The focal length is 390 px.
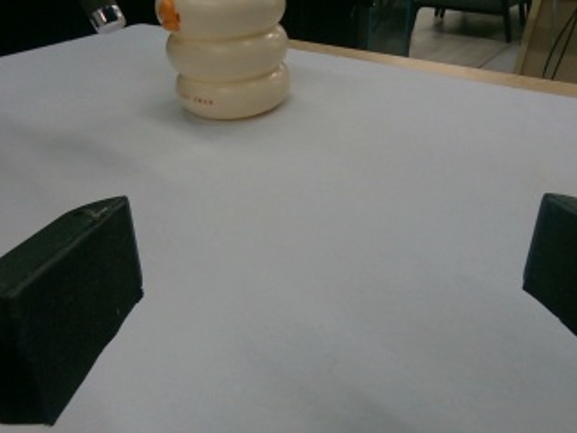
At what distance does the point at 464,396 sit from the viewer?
0.137 meters

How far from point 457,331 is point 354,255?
0.060 meters

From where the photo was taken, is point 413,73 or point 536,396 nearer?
point 536,396

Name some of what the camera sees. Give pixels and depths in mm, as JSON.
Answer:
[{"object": "pot", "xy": [229, 64], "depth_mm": 305}]

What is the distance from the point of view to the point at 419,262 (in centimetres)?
19.1

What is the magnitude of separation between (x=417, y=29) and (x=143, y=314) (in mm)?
3634

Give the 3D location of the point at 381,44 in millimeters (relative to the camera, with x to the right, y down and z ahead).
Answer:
(424, -783, 1760)

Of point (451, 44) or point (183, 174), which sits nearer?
point (183, 174)

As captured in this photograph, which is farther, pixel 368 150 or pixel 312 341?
pixel 368 150

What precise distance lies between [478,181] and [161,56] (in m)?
0.434

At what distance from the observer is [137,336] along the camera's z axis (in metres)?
0.169

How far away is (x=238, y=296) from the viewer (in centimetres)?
18.3

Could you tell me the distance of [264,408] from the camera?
0.459ft

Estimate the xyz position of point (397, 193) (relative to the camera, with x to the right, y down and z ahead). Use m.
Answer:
(0.067, -0.014, 0.238)

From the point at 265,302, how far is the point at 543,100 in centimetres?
31.4

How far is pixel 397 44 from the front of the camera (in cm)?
189.8

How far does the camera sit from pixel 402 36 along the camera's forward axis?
6.320 ft

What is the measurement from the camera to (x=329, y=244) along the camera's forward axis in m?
0.206
